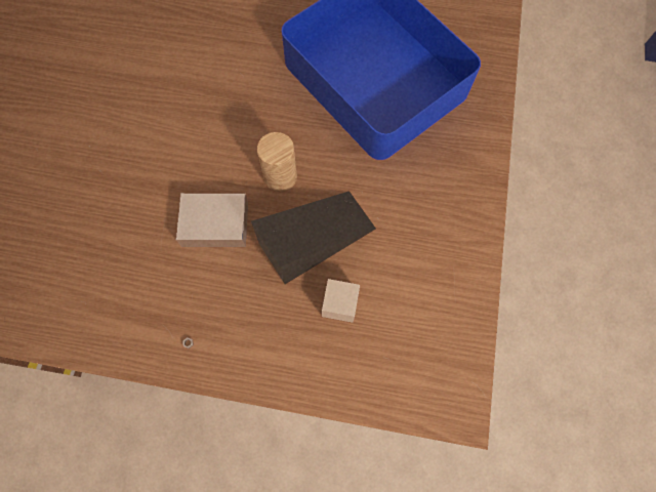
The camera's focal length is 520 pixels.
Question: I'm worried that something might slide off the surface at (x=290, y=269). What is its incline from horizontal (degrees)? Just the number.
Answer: 90

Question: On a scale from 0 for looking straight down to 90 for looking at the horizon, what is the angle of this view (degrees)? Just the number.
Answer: 19

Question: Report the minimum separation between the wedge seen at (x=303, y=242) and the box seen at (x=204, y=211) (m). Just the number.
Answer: 0.015

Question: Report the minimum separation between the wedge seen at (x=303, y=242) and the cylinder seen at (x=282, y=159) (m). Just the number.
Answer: 0.039

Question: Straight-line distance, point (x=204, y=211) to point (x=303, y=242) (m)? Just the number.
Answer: 0.120

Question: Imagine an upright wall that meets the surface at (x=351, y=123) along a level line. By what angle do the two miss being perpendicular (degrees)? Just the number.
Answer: 90

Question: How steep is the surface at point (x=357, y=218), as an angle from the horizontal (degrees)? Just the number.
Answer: 30

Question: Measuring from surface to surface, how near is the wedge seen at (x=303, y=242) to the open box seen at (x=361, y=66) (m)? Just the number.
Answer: 0.051

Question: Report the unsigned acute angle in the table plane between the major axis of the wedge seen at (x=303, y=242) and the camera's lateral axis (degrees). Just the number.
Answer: 33

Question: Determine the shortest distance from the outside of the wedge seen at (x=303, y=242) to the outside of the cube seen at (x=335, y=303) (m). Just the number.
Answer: 0.027

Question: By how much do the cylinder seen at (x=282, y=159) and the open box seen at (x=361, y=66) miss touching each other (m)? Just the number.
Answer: 0.079

